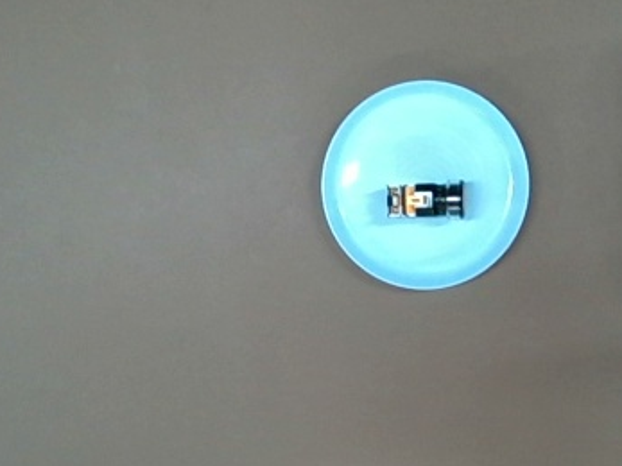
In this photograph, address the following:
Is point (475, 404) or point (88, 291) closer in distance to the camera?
point (475, 404)

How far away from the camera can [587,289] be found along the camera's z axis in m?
0.616

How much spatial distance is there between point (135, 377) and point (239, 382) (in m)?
0.103

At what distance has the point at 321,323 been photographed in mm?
660

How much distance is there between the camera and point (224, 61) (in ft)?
2.183

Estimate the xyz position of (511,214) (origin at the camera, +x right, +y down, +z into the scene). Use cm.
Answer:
(18.1, -1.7, 61.2)

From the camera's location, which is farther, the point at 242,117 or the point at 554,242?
the point at 242,117

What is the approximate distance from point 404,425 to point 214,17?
42.1 centimetres

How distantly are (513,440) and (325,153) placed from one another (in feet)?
1.062

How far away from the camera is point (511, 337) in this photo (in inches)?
24.77

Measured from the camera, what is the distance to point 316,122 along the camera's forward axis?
653 mm

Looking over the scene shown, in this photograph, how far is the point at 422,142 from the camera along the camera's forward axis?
2.065 ft

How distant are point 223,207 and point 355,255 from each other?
13.4cm

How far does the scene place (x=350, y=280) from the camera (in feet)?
2.144

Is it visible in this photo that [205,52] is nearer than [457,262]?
No

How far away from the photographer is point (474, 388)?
63.7 cm

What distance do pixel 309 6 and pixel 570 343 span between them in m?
0.393

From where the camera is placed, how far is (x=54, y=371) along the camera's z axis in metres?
0.707

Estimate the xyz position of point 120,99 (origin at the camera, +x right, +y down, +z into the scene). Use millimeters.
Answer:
(-175, -123, 684)

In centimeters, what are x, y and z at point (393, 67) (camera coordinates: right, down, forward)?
(7.6, -15.0, 63.9)

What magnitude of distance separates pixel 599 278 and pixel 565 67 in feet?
0.638
